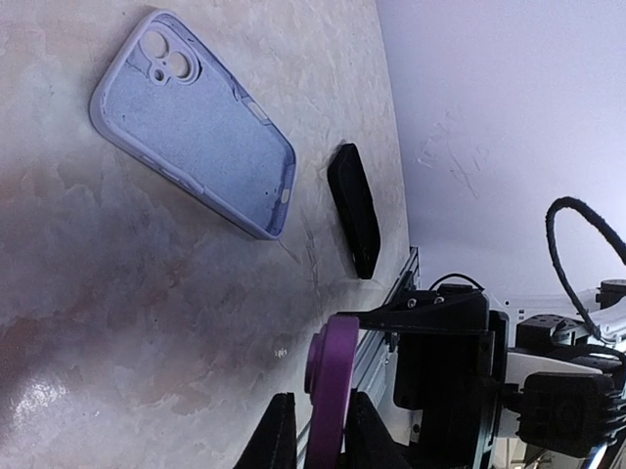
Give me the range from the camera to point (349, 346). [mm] I'd estimate 75 mm.
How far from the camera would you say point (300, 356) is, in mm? The depth is 273 mm.
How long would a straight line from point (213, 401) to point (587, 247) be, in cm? About 77.1 cm.
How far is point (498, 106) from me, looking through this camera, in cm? It's roughly 60.8 cm from the lens.
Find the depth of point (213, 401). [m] Looks like 0.178 m.
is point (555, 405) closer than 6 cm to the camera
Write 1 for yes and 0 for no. 0
